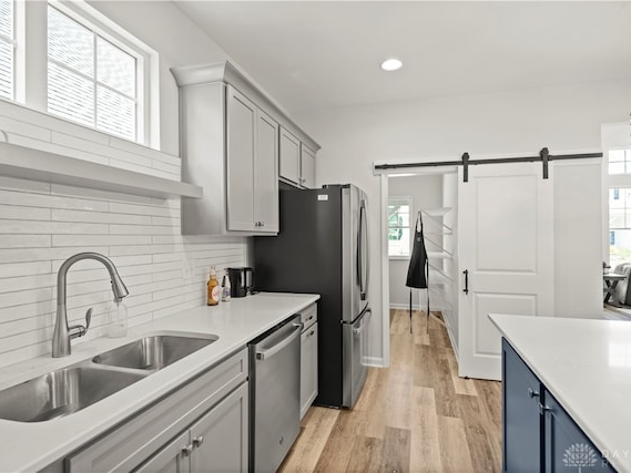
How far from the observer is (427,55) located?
2.77 m

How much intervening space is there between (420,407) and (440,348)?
1608 mm

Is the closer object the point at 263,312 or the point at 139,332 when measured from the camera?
the point at 139,332

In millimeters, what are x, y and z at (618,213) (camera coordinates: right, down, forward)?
(5852, -450, 6397)

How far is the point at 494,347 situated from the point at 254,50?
3.43 meters

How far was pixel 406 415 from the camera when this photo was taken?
103 inches

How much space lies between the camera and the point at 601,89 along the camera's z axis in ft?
10.2

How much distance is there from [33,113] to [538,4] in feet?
9.20

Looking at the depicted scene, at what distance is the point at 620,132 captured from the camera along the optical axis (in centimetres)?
346

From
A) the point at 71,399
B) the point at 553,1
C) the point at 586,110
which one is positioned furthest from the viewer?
the point at 586,110

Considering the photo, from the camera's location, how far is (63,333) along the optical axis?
4.68ft

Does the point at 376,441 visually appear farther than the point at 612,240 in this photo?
No

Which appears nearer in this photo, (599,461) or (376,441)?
(599,461)

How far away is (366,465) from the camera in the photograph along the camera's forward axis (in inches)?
80.9

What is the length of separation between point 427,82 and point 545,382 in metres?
2.89

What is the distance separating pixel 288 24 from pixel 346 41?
0.46 metres

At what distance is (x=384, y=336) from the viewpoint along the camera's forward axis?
12.0 ft

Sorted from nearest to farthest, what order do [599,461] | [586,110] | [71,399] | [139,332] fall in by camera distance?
[599,461]
[71,399]
[139,332]
[586,110]

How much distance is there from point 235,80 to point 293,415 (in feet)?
7.08

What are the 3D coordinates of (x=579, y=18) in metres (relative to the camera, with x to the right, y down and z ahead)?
(1.78, -1.47, 2.24)

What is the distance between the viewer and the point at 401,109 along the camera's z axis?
366 centimetres

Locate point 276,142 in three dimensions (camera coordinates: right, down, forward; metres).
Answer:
(-0.31, -0.76, 2.79)

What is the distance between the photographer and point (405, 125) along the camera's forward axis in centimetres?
365
